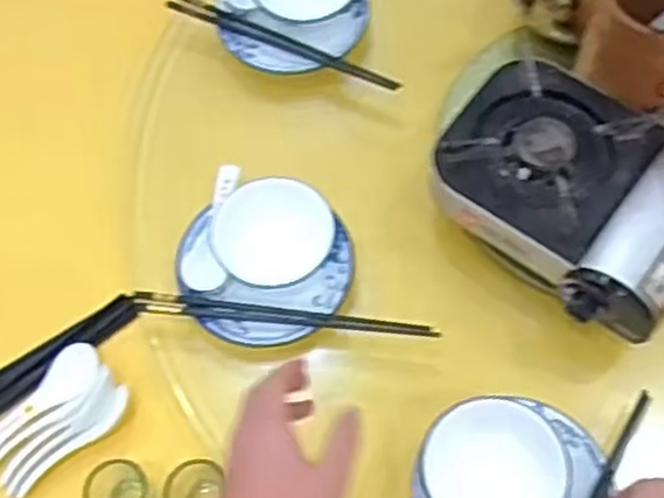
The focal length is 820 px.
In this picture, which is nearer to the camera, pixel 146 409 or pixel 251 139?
pixel 146 409

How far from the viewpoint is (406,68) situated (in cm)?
89.2

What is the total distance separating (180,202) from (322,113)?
0.601 ft

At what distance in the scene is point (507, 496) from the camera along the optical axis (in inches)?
24.88

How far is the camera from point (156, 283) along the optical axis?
2.614ft

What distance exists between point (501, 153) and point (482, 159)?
0.057 feet

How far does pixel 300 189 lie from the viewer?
2.444ft

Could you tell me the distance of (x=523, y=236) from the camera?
70.8cm

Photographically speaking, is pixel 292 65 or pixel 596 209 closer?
pixel 596 209

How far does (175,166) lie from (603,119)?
42.4 centimetres

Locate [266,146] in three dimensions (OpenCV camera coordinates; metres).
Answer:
(-0.069, -0.109, 0.872)

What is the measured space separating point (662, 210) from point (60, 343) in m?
0.55

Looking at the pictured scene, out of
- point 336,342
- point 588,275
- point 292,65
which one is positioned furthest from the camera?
point 292,65

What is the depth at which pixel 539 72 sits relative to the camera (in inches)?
29.91

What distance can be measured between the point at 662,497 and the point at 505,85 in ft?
1.25

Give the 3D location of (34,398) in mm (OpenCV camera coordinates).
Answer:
(-274, 138, 751)

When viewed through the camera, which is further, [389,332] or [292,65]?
[292,65]

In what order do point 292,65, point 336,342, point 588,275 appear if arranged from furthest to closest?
1. point 292,65
2. point 336,342
3. point 588,275

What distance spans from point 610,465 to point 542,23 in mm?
453

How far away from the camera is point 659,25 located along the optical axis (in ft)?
2.23

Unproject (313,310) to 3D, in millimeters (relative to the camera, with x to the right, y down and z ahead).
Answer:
(-17, 56, 749)

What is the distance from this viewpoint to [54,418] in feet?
2.43

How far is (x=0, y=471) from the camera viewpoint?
0.73 metres
